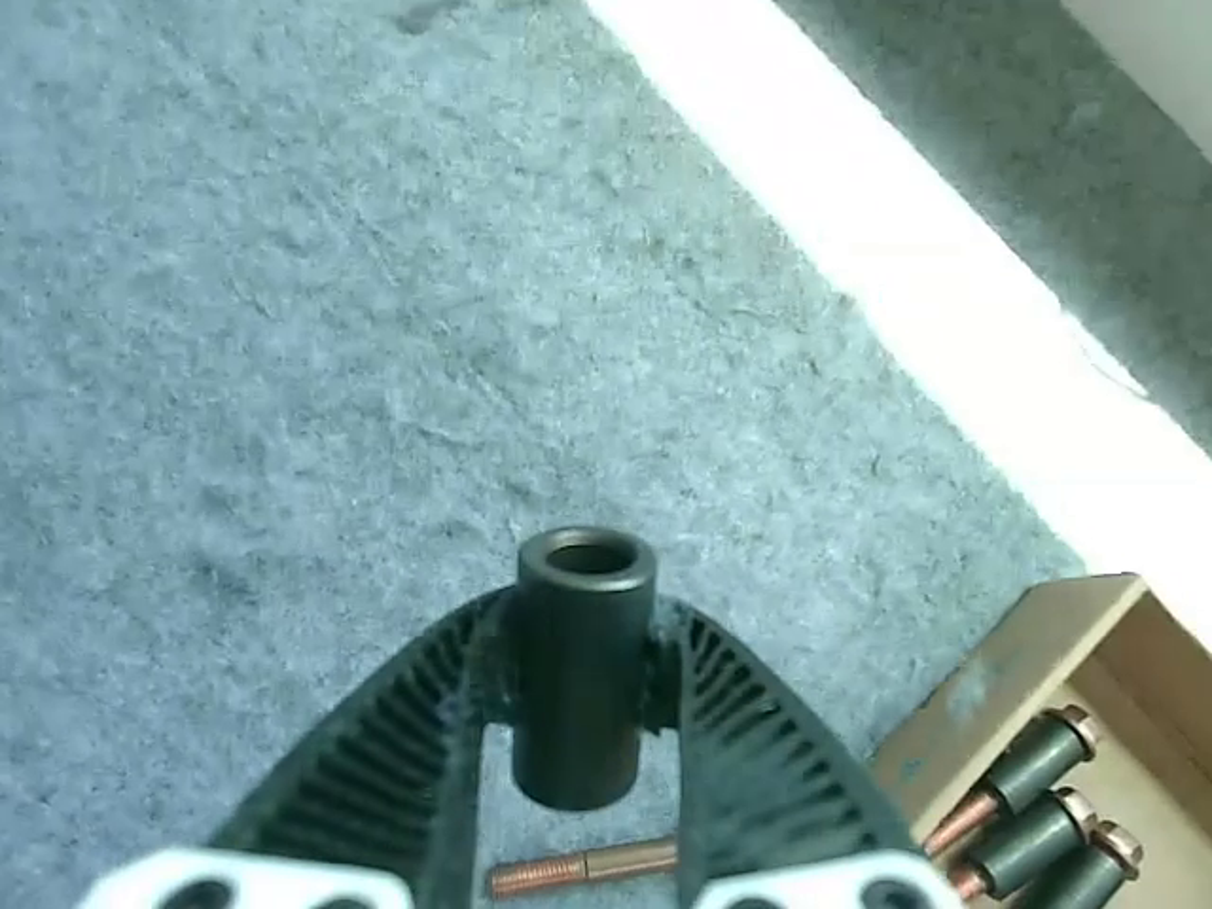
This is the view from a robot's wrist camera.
What's the minimum gripper opening that fits around the dark sleeve?
Answer: approximately 1.9 cm
Which one is closer to the lens, the copper bolt or the dark sleeve, in this image?
Answer: the dark sleeve
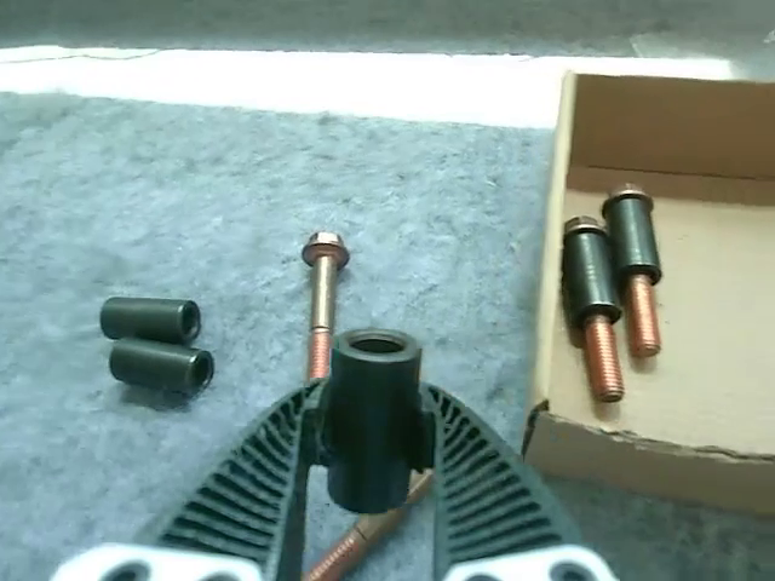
What's the minimum gripper opening that fits around the held sleeve?
Answer: approximately 2.1 cm
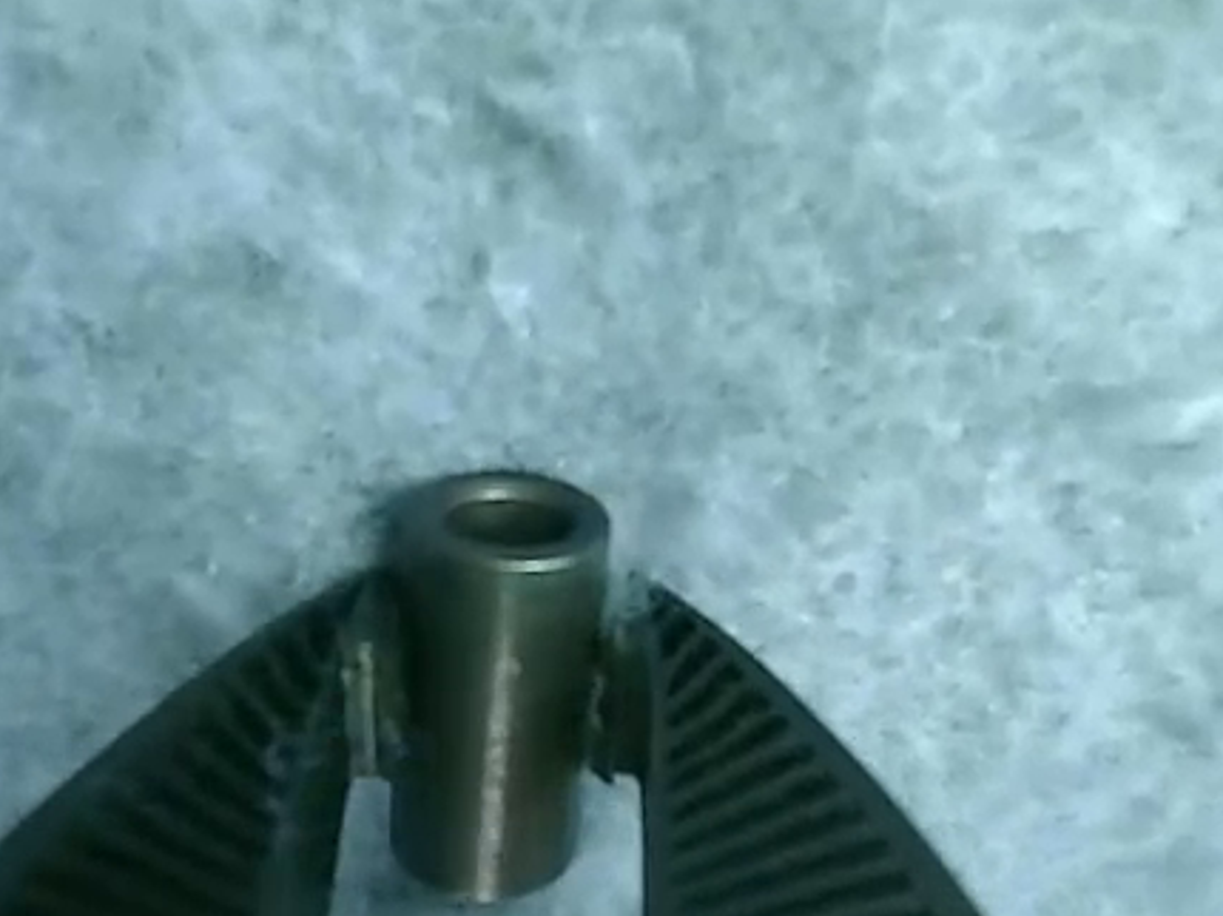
What's the minimum gripper opening that fits around the dark metal sleeve?
Answer: approximately 1.7 cm
